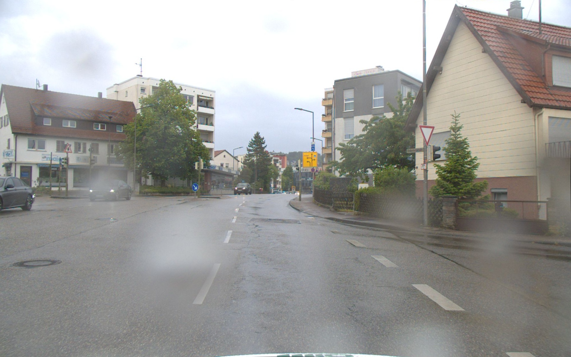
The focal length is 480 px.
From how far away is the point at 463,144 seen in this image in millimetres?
18152

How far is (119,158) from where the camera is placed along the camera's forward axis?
6221 centimetres

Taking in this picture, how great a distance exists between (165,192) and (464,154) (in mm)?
45908

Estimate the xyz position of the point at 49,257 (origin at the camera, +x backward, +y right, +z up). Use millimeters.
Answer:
(-9249, -4631, -1499)

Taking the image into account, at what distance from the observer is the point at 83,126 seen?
63415mm

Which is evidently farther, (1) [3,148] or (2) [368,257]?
(1) [3,148]

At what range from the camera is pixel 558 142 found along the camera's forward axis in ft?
60.3

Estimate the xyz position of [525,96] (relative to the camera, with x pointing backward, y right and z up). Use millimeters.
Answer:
(-18084, 8850, 2830)

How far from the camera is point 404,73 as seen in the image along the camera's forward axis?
4856 cm

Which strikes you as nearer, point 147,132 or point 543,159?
point 543,159

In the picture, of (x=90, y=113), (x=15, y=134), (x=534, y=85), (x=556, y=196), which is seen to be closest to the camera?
(x=556, y=196)

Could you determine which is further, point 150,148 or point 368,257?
point 150,148

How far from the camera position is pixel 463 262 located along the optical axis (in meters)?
9.56

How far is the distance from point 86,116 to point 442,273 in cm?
6416

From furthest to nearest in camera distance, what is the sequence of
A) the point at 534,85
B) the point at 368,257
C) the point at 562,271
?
the point at 534,85 → the point at 368,257 → the point at 562,271

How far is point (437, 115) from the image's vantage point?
917 inches

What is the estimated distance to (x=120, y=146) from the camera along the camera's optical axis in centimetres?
6291

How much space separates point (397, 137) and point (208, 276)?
21.0 metres

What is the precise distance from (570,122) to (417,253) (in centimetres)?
1210

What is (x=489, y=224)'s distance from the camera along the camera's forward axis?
15.9m

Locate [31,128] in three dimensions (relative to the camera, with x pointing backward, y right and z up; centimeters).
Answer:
(-5860, -3163, 549)

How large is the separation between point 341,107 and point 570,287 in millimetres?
44749

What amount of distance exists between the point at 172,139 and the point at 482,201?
153ft
